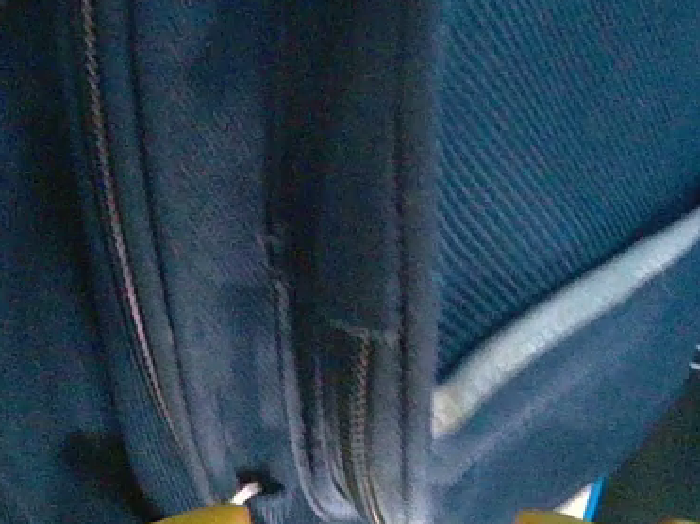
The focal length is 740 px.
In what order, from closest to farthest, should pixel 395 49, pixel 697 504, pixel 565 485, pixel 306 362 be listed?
pixel 395 49 < pixel 306 362 < pixel 565 485 < pixel 697 504

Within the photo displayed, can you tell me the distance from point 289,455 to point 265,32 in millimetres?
71

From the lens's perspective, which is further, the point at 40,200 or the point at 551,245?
the point at 551,245

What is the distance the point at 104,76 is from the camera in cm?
10.0

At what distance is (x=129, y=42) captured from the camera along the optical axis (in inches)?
3.91

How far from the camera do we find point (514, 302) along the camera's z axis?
0.423 feet

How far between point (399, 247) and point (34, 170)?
56mm

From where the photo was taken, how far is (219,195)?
0.112 metres

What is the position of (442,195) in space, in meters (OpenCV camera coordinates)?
(0.014, -0.010, 0.110)

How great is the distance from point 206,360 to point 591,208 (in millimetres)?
78

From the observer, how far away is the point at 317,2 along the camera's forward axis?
104 millimetres

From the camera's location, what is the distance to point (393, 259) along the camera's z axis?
0.106m

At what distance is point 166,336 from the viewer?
0.114 metres

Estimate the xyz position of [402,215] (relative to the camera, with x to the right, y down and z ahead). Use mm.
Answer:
(8, -6, 104)

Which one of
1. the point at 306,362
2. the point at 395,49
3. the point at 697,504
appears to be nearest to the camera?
the point at 395,49

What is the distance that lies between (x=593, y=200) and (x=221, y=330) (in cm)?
7.5

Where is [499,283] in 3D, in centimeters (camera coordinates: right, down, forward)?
(2.6, 0.4, 12.5)

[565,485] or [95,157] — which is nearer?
[95,157]

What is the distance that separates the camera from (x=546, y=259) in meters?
0.133

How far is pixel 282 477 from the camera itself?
13.0 cm

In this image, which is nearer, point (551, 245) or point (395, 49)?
point (395, 49)

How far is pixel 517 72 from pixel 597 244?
0.148 feet
